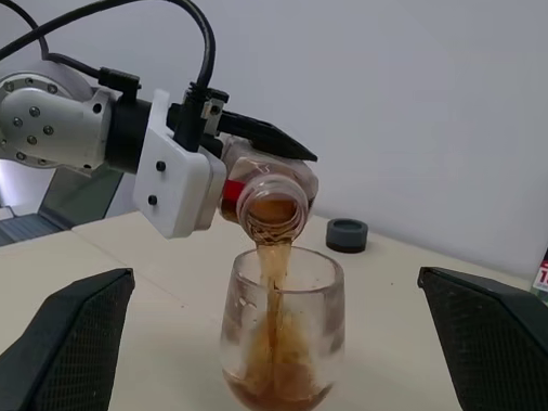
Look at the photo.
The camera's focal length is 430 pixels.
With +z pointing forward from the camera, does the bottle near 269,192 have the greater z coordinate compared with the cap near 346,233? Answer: No.
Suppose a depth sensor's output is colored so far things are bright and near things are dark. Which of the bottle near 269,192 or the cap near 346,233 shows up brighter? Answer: The cap.
